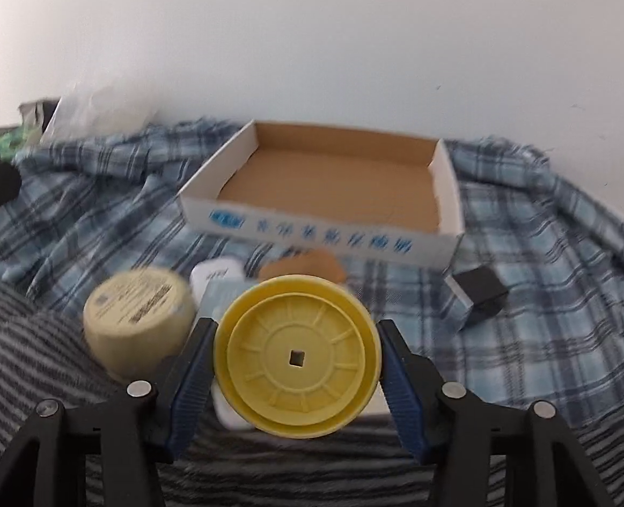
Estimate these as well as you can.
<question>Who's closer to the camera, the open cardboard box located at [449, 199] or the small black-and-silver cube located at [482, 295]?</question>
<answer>The small black-and-silver cube</answer>
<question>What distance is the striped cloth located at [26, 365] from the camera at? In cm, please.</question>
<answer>Approx. 14.6 centimeters</answer>
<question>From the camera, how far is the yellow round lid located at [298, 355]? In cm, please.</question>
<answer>Approx. 10.7 centimeters</answer>
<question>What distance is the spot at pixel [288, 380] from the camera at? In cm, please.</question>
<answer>Approx. 10.4 centimeters</answer>
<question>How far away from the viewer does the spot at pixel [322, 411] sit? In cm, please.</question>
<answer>Approx. 9.9 centimeters</answer>
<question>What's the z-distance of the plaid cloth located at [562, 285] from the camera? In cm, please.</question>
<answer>Approx. 22.8 centimeters</answer>
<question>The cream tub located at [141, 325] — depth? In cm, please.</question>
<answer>Approx. 17.2 centimeters</answer>
